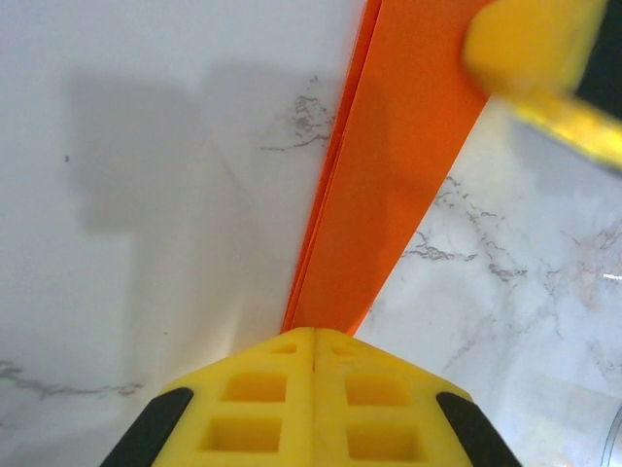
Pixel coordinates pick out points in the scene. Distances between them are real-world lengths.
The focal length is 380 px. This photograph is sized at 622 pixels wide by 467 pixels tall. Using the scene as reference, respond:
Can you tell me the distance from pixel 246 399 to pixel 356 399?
21mm

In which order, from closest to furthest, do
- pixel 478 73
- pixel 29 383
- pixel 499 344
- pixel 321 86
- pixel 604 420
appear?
pixel 29 383 < pixel 321 86 < pixel 478 73 < pixel 499 344 < pixel 604 420

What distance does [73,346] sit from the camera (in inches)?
2.58

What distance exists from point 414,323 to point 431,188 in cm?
4.2

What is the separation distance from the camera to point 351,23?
0.311 feet

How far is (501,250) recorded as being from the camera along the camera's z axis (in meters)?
0.144

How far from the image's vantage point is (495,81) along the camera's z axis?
11.1 centimetres

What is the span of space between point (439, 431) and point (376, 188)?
0.208 feet

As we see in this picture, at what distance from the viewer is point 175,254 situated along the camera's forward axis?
74 mm

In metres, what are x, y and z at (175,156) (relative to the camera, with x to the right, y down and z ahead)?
(-0.026, -0.015, 0.073)

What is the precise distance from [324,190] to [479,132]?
0.070m

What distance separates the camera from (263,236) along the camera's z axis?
0.280 ft

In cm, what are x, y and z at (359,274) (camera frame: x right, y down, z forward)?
(1.3, 1.1, 10.2)

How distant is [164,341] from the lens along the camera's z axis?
0.244 ft

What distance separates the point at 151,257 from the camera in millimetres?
72

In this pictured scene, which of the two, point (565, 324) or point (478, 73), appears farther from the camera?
point (565, 324)

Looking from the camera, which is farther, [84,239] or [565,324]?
[565,324]

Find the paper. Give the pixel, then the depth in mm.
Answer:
[389,185], 105 mm
